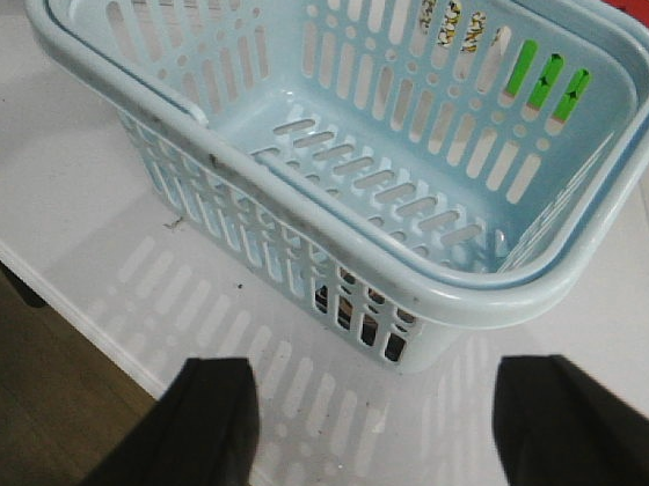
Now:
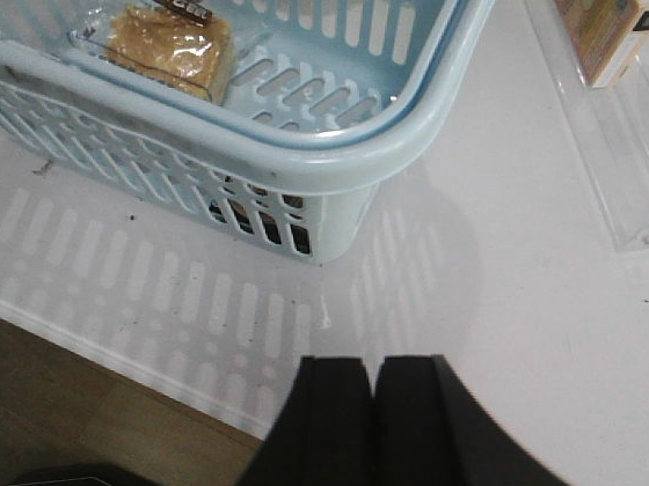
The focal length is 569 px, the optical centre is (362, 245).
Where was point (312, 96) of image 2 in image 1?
[423, 212]
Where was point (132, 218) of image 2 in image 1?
[240, 286]
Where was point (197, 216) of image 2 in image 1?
[299, 300]
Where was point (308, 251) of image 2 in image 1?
[396, 359]
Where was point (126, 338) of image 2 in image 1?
hidden
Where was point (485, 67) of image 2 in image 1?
hidden
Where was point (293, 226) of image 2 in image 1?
[393, 335]
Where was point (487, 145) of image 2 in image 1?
[580, 295]
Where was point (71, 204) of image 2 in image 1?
[189, 261]
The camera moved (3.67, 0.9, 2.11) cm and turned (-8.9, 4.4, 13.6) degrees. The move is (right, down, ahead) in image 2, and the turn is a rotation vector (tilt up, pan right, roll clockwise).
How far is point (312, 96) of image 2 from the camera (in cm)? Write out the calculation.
Same point in image 1: (423, 212)
Lens distortion: small
With the camera's turn undone = (423, 212) rotated by (8.9, -4.4, -13.6) degrees = (360, 114)
Parallax in x = 360 - 312 = 48 px
Pixels from centre = 360 - 362 = -2 px
Depth = (focal length × move right - pixels from centre × move ahead) / parallax = (569 × 3.67 - (-2) × 2.11) / 48 = (2088.23 - (-4.22)) / 48 = 2092.45 / 48 = 43.6 cm
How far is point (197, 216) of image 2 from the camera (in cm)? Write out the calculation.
Same point in image 1: (299, 300)
Lens distortion: small
With the camera's turn undone = (299, 300) rotated by (8.9, -4.4, -13.6) degrees = (259, 231)
Parallax in x = 259 - 197 = 62 px
Pixels from centre = 259 - 362 = -103 px
Depth = (focal length × move right - pixels from centre × move ahead) / parallax = (569 × 3.67 - (-103) × 2.11) / 62 = (2088.23 - (-217.33)) / 62 = 2305.56 / 62 = 37.2 cm
